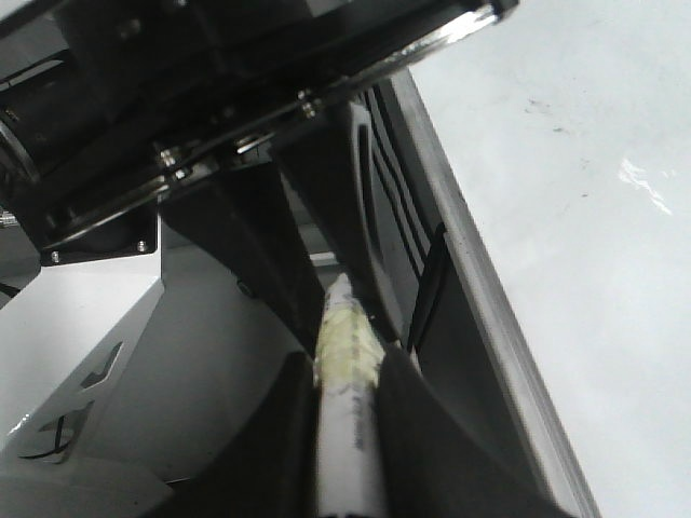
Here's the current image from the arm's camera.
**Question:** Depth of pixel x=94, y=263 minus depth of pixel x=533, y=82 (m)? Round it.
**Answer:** 0.10 metres

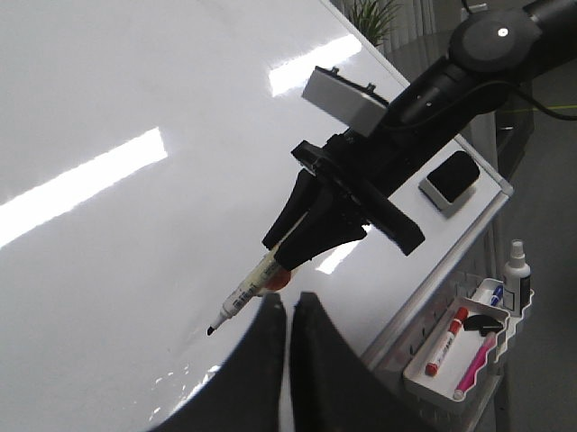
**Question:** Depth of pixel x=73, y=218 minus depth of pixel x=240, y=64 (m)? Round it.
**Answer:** -0.20 metres

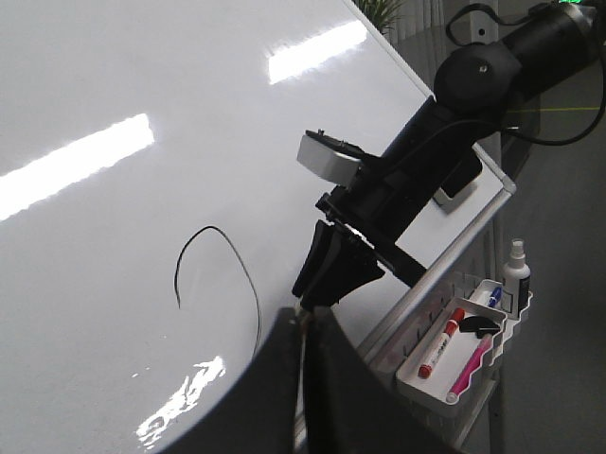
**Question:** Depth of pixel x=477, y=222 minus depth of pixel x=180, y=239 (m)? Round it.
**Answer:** 0.23 metres

